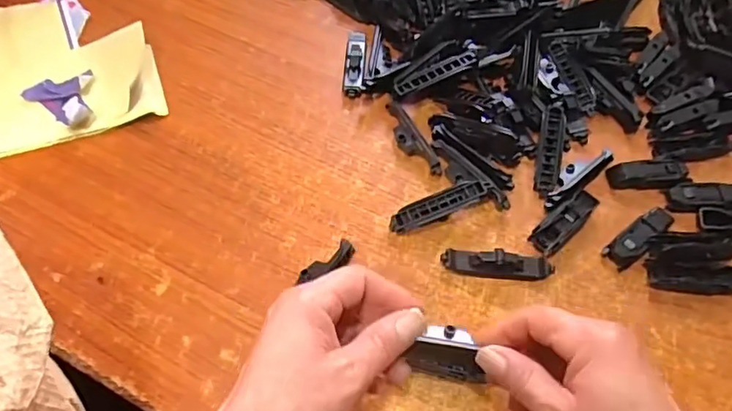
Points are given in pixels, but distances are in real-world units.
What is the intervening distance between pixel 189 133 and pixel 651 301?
0.39m

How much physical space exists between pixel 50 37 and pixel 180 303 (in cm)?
30.5

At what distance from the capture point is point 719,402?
366 millimetres

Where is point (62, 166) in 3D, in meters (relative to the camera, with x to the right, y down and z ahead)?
(-0.250, -0.032, 0.456)

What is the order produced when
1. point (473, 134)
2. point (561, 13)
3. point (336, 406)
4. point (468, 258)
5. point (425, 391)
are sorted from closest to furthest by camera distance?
point (336, 406), point (425, 391), point (468, 258), point (473, 134), point (561, 13)

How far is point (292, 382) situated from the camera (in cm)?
27.4

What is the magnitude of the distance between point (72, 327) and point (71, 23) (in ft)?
1.03

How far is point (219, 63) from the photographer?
52.0 cm

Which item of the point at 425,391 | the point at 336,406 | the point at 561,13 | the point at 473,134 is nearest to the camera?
the point at 336,406

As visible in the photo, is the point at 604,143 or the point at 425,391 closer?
the point at 425,391

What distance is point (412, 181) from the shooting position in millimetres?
457

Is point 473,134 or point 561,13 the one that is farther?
point 561,13

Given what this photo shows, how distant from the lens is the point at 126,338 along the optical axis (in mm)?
382

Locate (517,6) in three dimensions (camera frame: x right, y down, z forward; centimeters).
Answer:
(14.3, -18.7, 51.9)

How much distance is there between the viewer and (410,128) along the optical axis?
18.36 inches

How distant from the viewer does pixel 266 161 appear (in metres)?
0.46

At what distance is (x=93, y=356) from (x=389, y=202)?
240 mm

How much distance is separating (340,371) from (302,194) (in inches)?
7.66

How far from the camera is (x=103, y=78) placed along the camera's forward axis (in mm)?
494

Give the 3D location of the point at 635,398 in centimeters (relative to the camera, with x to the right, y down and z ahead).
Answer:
(12.9, 9.3, 26.5)

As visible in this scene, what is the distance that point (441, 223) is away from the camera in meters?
0.44

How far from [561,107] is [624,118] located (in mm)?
65

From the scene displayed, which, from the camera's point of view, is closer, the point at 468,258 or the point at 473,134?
the point at 468,258
